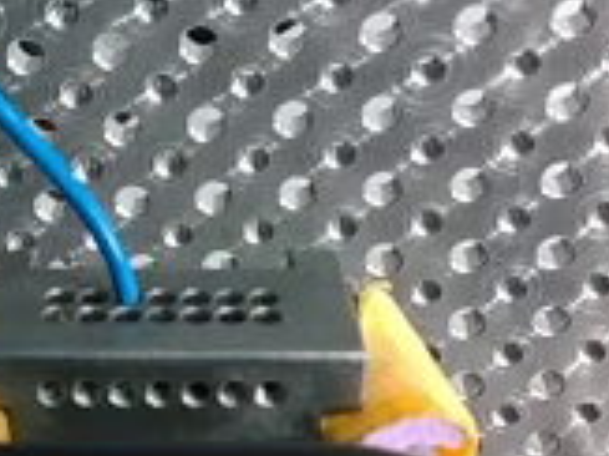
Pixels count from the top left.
Is the surface at (151, 383) or is the surface at (420, 241) the farther one from the camera? Reply in plain English. Answer: That's the surface at (420, 241).
what is distance of the surface at (136, 248) to the camera
Use m. Reply in plain English. Answer: About 0.279 metres from the camera.
How far off is the surface at (543, 136) from whoever took this picture? Use m. Reply in plain English. Answer: Close to 0.265 metres.
Now find how far the surface at (151, 383) is from the surface at (483, 338). Use m. Reply in plain English. Answer: Looks like 0.191 metres.
depth from camera for the surface at (483, 338)
Use m. Reply in plain English. Answer: Roughly 0.295 metres from the viewpoint.
I want to know how far the surface at (80, 99) is from the camera. Use m. Reply in plain English. Answer: 0.258 metres or so.
